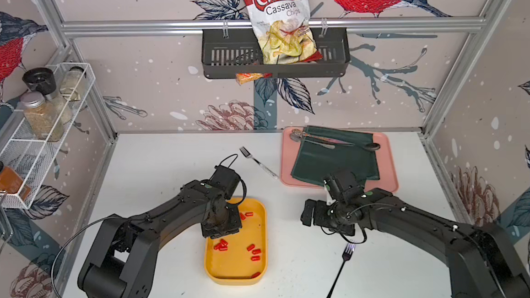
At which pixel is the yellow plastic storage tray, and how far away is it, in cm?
(240, 258), 91.7 cm
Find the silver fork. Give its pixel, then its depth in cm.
(274, 175), 110.1 cm
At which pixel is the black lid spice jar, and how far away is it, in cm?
(41, 79), 74.8 cm
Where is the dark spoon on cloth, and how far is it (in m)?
(299, 134), 1.206 m
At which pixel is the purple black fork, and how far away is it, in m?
(349, 250), 0.928 m
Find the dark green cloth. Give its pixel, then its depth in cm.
(314, 162), 114.9 cm
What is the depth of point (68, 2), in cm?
91.3
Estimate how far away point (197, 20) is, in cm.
96.9
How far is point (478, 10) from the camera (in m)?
0.946
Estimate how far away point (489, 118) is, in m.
0.953
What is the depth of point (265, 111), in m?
1.230
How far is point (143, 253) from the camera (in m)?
0.479
